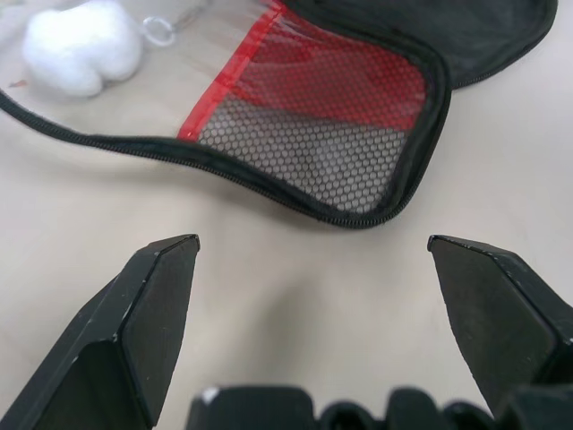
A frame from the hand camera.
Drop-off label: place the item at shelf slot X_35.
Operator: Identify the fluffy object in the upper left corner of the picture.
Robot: It looks like a white cotton ball.
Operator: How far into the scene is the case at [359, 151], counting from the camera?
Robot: Approx. 16.4 cm
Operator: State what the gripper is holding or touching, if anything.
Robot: The gripper is open and isn't holding anything.
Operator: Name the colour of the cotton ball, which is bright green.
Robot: It's white, not green.
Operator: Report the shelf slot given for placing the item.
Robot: The item should go at shelf slot X_35.
